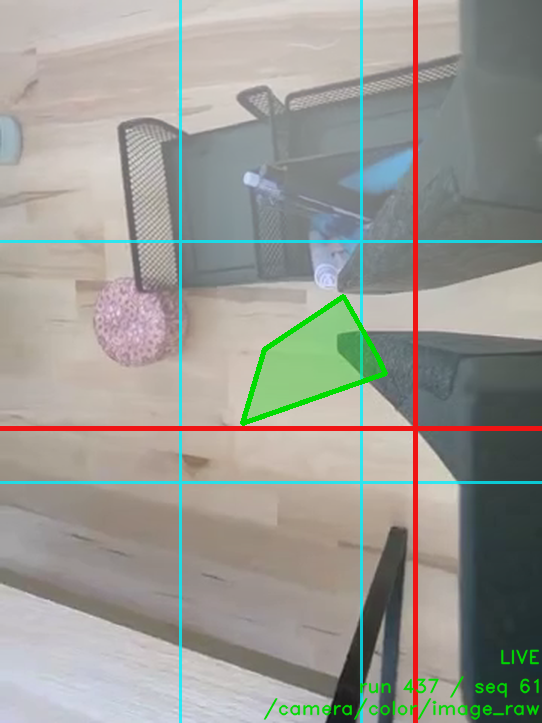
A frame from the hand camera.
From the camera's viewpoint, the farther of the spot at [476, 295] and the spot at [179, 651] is the spot at [476, 295].
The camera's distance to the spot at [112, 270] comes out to 0.380 metres.
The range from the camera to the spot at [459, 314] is 0.291 metres.
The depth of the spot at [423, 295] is 0.297 metres.
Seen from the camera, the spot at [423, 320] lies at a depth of 0.300 metres.
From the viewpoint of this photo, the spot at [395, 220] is 0.076 metres away.
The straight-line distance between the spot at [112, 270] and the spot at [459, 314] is 0.257 metres.
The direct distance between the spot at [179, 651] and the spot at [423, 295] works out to 0.232 metres.
